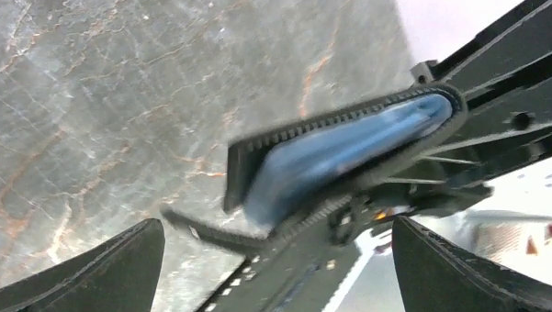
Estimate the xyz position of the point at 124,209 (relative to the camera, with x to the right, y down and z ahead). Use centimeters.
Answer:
(-11.1, 4.0, 29.0)

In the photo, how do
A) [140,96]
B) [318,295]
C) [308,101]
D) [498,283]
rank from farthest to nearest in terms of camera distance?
[308,101]
[318,295]
[140,96]
[498,283]

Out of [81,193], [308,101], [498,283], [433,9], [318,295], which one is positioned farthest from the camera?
[433,9]

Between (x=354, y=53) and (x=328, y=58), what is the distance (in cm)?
6.5

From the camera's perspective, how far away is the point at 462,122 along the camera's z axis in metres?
0.147

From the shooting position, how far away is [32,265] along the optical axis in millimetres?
244

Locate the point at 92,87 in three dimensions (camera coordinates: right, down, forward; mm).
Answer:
(-129, -48, 283)

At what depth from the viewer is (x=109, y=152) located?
0.287 m

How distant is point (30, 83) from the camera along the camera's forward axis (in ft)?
0.836

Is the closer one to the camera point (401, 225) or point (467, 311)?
point (467, 311)

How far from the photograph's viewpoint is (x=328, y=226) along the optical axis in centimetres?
46.5

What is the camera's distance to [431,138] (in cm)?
14.2

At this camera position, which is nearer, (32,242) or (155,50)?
(32,242)

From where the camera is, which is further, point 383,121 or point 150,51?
point 150,51

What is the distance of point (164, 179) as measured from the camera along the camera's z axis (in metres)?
0.317

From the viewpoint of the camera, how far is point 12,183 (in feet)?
0.790

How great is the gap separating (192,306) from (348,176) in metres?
0.241

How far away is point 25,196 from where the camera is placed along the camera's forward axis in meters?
0.245

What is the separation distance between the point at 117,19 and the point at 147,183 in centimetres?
12.5

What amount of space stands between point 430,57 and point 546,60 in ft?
1.855

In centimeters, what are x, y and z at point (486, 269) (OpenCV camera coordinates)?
(5.0, 2.7, 9.2)

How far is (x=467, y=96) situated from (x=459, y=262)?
107 millimetres

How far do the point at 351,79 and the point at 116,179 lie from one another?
0.352 m
